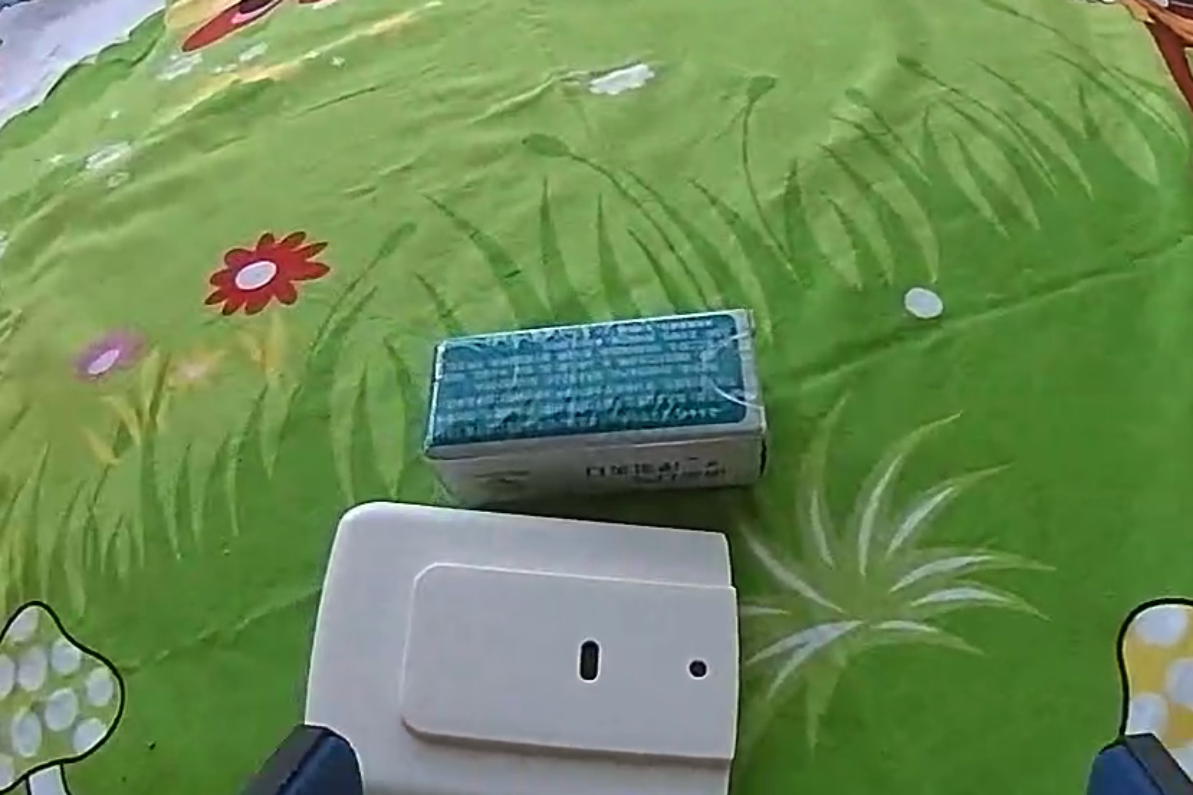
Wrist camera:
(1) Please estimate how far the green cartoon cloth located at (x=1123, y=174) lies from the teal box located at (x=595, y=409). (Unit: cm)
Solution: Straight line: 18.3 cm.
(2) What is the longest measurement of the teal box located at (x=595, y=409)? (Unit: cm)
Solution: Approximately 6.8 cm.
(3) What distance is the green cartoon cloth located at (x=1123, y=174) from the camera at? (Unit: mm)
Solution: Approximately 244 mm.
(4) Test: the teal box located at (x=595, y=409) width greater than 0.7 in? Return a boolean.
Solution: true
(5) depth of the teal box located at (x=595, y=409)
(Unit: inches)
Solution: It's about 6.9 in away.
